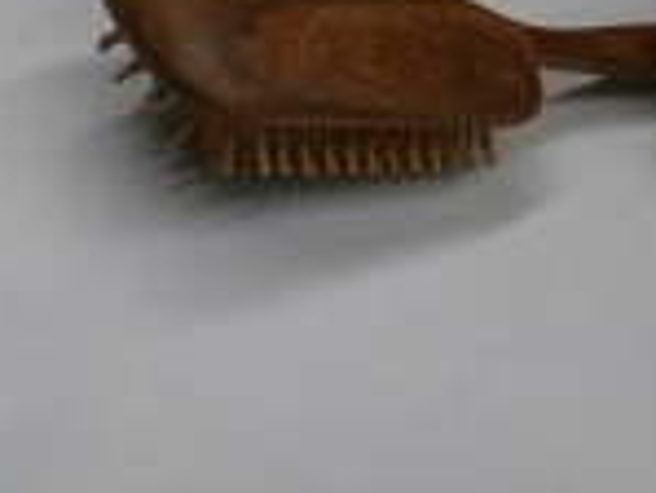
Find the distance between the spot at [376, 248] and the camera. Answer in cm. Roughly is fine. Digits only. 27
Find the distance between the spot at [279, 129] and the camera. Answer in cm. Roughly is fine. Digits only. 24
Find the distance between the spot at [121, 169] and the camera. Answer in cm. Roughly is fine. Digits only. 27
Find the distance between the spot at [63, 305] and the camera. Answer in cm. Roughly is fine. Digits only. 23
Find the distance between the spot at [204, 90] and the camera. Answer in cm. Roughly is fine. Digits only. 22
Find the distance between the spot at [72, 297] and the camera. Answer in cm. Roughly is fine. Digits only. 23
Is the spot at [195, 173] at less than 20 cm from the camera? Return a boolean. false
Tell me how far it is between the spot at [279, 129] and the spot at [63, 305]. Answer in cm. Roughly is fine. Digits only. 7
